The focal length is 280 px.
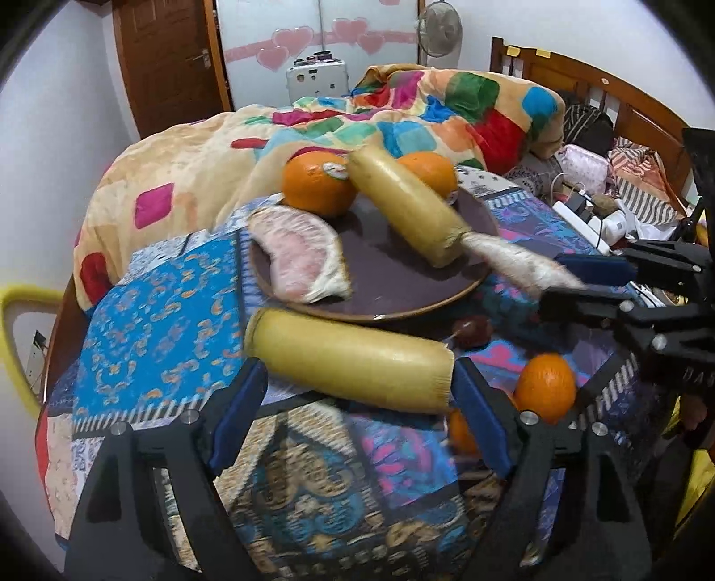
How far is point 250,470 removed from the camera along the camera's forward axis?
109 mm

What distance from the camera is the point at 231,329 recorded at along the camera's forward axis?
17.1 cm

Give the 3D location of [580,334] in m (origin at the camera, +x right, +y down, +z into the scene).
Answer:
(0.153, 0.032, 0.142)

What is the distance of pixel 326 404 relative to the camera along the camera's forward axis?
0.439 feet

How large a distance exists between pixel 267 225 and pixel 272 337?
98 millimetres

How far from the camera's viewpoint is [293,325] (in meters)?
0.134

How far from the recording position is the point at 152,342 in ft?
0.545

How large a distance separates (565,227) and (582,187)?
0.695m

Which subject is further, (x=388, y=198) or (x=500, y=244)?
(x=388, y=198)

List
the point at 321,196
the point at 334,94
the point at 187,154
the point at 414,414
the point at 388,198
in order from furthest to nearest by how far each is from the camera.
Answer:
the point at 334,94
the point at 187,154
the point at 321,196
the point at 388,198
the point at 414,414

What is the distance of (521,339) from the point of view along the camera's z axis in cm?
14.7

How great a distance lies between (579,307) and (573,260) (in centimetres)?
4.8

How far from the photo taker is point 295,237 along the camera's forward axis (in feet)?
0.596

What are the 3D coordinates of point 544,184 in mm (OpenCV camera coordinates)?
(489, -272, 562)

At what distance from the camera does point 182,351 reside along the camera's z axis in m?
0.161

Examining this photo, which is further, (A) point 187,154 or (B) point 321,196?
(A) point 187,154

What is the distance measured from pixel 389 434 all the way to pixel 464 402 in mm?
47

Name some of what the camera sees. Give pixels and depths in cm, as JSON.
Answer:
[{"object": "dark reddish fruit", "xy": [472, 331], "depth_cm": 14.3}, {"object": "peeled pink pomelo wedge", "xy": [302, 262], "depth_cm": 16.5}, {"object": "small mandarin", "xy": [545, 387], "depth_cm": 9.1}, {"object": "patterned blue tablecloth", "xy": [157, 322], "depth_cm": 17.9}, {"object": "dark round plate", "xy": [393, 286], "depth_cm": 17.4}]
